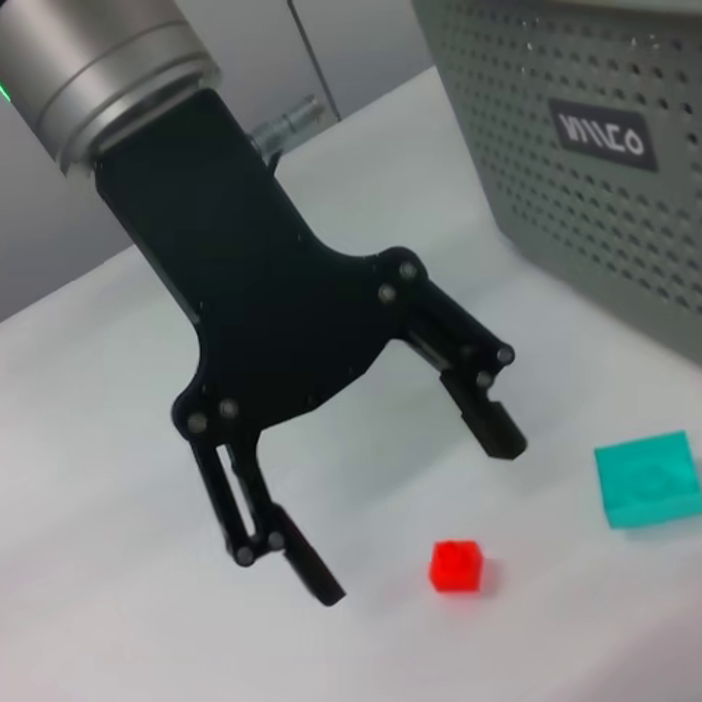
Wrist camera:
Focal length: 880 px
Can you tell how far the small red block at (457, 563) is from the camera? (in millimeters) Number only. 318
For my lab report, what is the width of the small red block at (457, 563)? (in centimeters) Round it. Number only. 2
